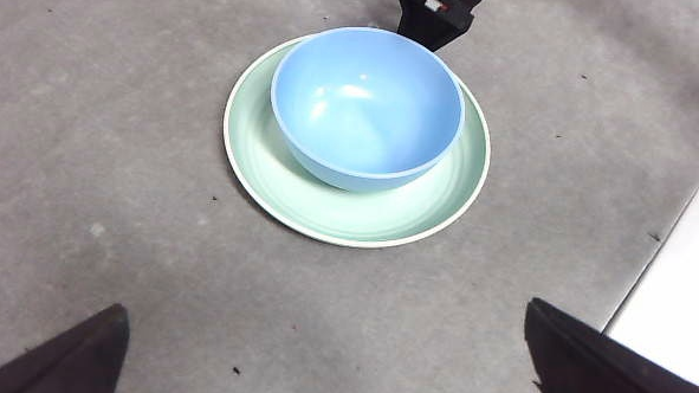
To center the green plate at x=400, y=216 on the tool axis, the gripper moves 50 mm to the right and 84 mm down.
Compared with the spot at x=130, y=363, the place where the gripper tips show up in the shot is higher.
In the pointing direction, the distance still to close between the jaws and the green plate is 251 mm.
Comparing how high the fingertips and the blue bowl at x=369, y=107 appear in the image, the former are lower.
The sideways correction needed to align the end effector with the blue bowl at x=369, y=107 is 32 mm to the right.
